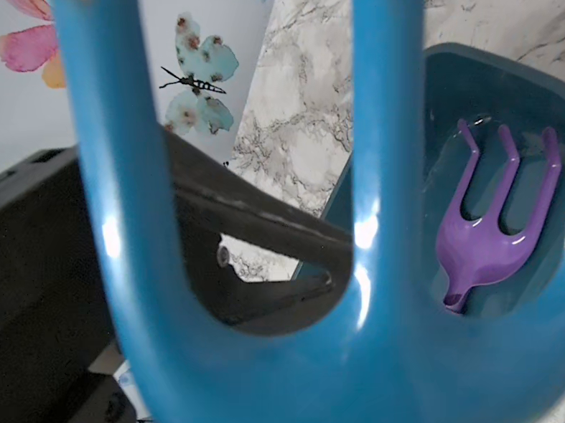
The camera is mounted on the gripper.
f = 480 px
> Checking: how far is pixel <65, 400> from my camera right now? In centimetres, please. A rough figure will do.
11
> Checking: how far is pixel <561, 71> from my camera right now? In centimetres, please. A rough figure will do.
28
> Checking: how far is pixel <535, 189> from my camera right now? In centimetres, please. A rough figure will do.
25
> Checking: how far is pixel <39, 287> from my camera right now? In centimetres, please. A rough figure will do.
10
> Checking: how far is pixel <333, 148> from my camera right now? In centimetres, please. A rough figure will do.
47
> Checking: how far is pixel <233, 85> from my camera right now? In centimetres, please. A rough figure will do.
75
